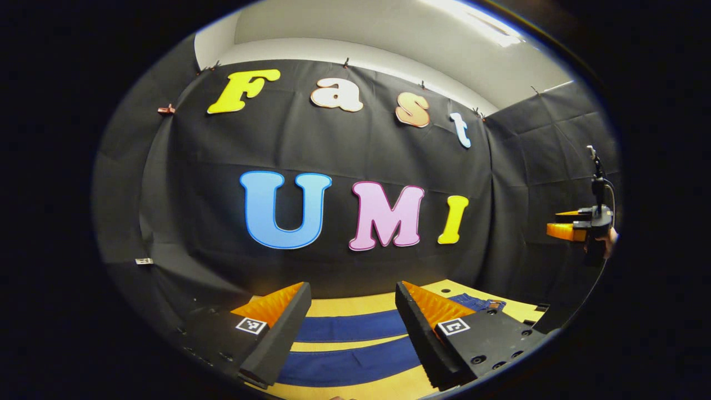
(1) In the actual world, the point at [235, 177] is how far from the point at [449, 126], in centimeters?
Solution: Around 114.6 centimeters, point to point.
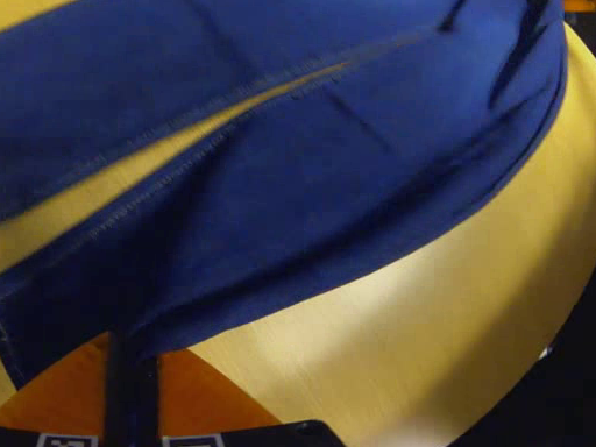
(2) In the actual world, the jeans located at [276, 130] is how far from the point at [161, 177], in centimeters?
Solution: Around 9.1 centimeters, point to point.
